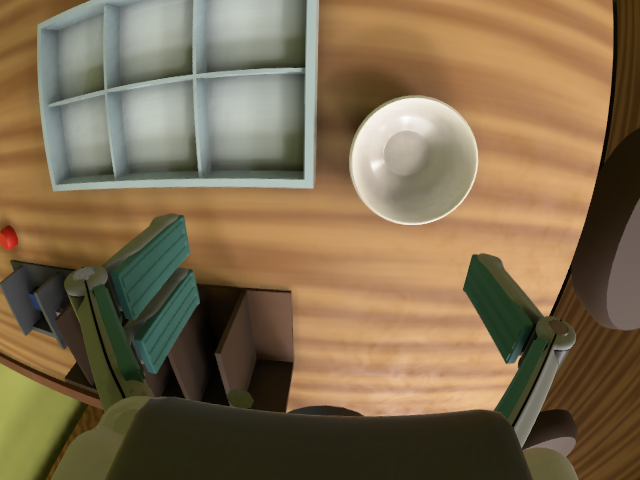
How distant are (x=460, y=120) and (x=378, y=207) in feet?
0.302

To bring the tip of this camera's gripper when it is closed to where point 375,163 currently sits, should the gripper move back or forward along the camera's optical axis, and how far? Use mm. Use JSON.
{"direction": "forward", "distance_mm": 128}

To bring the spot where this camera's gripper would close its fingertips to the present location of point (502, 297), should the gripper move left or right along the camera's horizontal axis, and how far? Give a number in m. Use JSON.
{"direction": "right", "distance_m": 0.060}

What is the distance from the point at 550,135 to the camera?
0.244 meters

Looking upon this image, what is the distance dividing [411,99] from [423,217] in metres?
0.093

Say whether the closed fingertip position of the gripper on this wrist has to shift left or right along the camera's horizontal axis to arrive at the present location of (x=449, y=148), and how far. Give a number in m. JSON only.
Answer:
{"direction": "right", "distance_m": 0.104}

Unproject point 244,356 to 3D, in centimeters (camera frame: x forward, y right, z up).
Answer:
(32.4, -8.1, -12.6)

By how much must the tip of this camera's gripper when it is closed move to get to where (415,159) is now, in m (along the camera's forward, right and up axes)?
(0.129, 0.078, 0.080)

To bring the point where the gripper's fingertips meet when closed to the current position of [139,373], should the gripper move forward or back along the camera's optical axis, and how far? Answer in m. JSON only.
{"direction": "back", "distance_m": 0.078}

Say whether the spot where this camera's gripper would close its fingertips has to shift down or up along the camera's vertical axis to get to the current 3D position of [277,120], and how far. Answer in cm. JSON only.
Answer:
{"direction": "up", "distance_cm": 11.2}

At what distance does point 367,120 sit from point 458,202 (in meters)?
0.096

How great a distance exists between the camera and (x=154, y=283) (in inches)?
3.99

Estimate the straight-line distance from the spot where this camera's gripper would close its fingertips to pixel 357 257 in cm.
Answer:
18.5

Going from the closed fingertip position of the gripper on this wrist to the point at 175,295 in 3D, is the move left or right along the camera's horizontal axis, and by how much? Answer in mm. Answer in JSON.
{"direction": "left", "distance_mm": 62}

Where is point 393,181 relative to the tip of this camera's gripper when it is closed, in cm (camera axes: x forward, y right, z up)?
(13.5, 5.9, 6.2)

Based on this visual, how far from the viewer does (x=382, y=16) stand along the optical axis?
0.215 m

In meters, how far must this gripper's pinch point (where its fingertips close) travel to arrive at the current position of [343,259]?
0.185

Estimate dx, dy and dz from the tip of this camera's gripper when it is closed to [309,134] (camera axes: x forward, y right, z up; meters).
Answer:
(0.101, -0.012, 0.091)

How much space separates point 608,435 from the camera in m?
0.694

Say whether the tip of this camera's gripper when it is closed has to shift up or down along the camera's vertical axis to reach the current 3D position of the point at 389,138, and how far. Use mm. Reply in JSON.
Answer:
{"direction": "up", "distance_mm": 96}
